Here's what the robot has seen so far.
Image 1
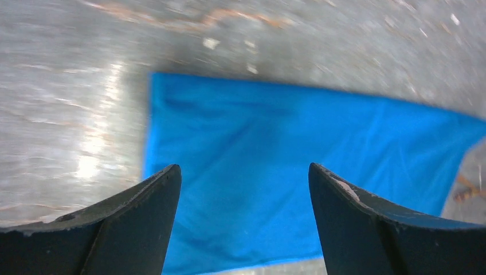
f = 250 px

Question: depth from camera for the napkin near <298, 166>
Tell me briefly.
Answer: Estimated at 11.8 inches.

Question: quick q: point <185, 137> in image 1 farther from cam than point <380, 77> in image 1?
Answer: no

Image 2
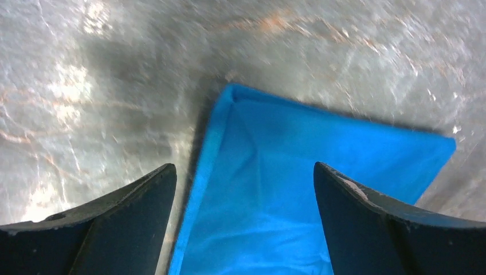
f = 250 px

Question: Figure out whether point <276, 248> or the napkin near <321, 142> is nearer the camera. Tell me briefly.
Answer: The nearer one is the napkin near <321, 142>.

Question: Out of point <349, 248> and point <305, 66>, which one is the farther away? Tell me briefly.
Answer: It would be point <305, 66>.

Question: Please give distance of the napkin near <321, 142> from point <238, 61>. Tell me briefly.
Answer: Around 3.7 inches.

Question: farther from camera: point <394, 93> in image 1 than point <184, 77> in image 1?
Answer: yes

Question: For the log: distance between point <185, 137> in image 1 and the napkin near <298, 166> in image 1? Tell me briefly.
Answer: The distance is about 5.5 inches.

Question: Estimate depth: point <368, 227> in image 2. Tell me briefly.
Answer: Point <368, 227> in image 2 sits about 3.2 inches away.

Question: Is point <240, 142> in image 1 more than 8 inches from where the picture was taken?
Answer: yes

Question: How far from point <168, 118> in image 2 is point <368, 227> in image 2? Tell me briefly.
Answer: Roughly 4.5 inches.

